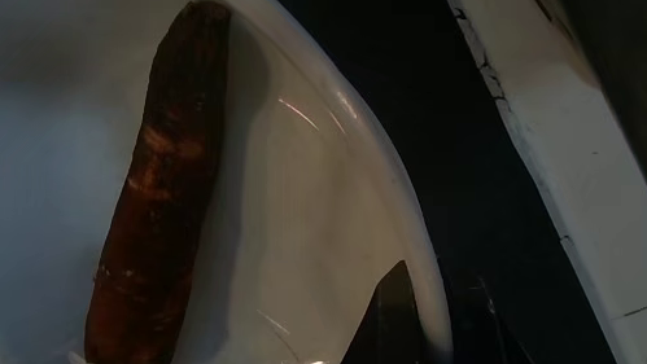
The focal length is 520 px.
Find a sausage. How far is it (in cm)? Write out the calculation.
Location: (148, 258)
Edges: (122, 191), (203, 213)
Span in pixels = sqrt((203 - 122)^2 + (213 - 191)^2) = 84 px
Actual span ≈ 2.0 cm
Distance = focal length * actual span / span in pixels = 520 * 2.0 / 84 = 12.4 cm
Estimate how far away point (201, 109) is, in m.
0.112
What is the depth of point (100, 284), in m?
0.138
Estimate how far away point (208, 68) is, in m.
0.110
